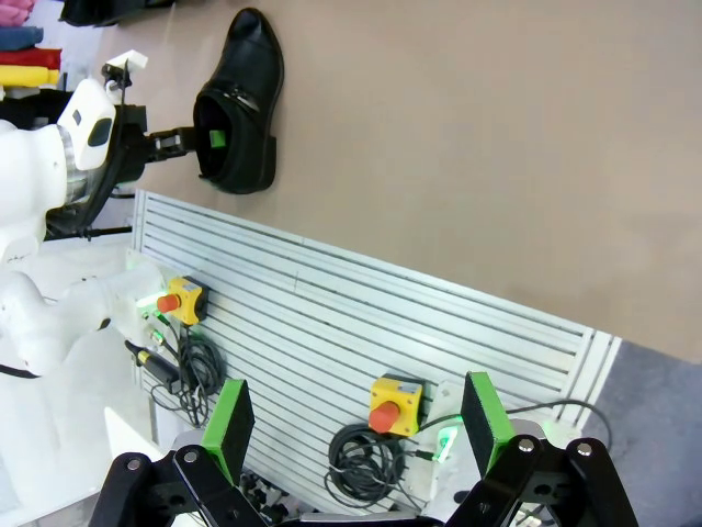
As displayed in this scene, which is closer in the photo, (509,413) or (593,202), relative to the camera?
(593,202)

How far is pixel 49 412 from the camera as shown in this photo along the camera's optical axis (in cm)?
136.8

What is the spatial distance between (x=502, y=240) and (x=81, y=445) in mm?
2142

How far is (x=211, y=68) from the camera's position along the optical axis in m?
0.548

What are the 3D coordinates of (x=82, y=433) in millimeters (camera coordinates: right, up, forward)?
(-1341, -804, 1570)

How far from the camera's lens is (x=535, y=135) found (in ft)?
1.195

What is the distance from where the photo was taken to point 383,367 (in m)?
0.648

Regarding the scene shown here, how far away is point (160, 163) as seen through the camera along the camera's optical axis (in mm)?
632

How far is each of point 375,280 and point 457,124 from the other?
11.68 inches

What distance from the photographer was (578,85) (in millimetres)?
331

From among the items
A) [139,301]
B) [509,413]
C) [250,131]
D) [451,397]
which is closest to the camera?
[250,131]

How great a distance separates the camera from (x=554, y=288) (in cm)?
38.3

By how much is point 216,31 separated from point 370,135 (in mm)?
337

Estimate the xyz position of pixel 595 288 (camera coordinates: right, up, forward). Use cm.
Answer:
(25.4, -1.6, 36.1)

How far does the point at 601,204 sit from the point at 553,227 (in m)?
0.058

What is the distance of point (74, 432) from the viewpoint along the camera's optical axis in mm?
1518

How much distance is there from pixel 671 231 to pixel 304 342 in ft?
1.976

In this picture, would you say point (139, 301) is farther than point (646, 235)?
Yes

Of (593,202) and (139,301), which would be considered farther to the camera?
(139,301)

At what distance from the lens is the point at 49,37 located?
2.475 metres

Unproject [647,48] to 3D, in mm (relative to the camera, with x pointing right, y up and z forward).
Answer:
(310, 233, 283)

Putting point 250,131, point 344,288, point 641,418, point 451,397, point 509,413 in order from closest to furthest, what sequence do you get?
point 250,131 < point 509,413 < point 451,397 < point 344,288 < point 641,418

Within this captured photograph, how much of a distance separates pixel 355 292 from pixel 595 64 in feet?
1.576
